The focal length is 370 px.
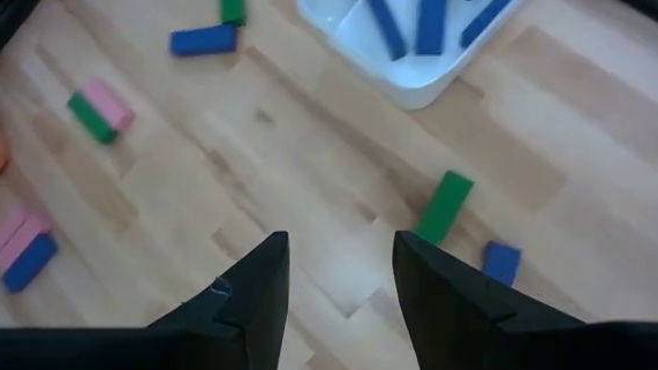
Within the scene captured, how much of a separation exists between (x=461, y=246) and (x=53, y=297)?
17.69 inches

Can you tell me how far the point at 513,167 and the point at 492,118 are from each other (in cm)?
4.7

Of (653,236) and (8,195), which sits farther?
(8,195)

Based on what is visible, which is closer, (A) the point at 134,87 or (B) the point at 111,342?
(B) the point at 111,342

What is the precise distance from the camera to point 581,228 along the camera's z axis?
12.17 inches

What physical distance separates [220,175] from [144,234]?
11.0cm

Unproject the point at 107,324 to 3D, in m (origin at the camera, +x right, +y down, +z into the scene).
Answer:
(-0.242, 0.153, 0.397)

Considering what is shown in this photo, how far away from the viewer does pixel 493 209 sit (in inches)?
12.83

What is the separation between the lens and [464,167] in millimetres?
335

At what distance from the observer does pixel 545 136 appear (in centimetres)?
32.4

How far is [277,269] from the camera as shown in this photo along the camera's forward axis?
8.0cm

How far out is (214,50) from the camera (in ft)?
1.31

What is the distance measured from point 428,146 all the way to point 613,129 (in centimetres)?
14.6

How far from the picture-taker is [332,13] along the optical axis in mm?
356

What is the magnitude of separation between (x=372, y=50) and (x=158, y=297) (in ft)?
1.10

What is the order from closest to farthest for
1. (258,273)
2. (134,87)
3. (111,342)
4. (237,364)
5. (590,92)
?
1. (111,342)
2. (237,364)
3. (258,273)
4. (590,92)
5. (134,87)

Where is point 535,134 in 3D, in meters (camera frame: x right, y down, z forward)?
(0.176, -0.043, 0.326)

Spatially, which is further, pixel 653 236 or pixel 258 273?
pixel 653 236

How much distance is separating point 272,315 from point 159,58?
42.9cm

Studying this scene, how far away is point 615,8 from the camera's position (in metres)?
0.32

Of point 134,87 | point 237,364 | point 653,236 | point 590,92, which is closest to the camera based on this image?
point 237,364

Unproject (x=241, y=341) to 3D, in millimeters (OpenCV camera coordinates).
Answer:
(-13, 24, 56)

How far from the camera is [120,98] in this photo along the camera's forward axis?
0.43m
